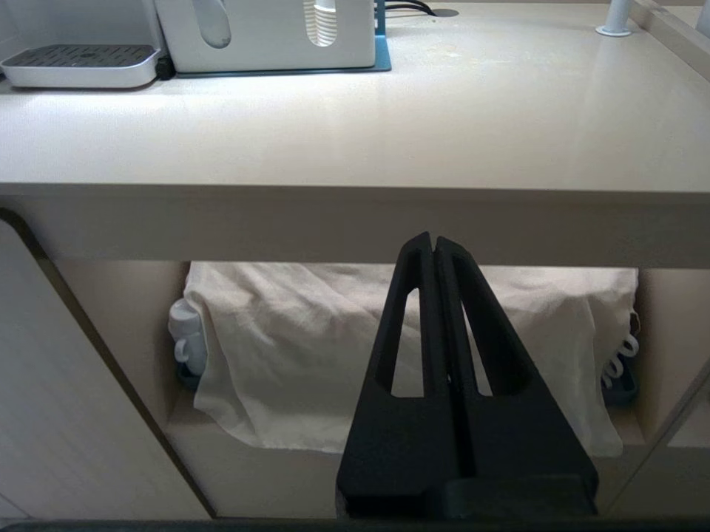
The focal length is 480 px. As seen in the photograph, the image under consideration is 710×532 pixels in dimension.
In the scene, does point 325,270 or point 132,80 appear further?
point 325,270

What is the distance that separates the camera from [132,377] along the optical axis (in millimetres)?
738

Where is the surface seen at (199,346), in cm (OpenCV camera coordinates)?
(-25.4, 13.3, 81.3)

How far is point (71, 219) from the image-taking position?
522 millimetres

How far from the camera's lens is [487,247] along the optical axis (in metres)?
0.487

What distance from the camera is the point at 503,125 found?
21.19 inches

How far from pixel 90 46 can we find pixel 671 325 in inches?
36.82

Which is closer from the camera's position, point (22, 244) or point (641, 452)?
point (22, 244)

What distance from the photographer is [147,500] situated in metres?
1.013

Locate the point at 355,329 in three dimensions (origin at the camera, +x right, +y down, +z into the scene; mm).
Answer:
(1, 101, 777)

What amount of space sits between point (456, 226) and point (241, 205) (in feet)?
0.693

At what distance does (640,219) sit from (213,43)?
56.7 cm

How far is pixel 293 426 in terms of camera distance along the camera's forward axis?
2.694 ft

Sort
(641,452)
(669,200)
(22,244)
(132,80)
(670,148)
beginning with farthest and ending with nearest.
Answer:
(641,452) > (132,80) > (22,244) > (670,148) > (669,200)

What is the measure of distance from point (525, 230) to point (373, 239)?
0.498 feet

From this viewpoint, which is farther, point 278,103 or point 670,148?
point 278,103

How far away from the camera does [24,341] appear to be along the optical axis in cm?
66.9

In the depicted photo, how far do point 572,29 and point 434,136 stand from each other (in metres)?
0.471

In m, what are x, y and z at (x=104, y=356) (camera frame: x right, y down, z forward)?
(-0.338, 0.123, 0.678)

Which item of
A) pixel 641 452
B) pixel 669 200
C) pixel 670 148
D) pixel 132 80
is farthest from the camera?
pixel 641 452

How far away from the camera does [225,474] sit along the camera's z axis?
0.929 meters

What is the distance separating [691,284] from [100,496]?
1.157 m

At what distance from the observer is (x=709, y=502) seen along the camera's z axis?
86.9 cm
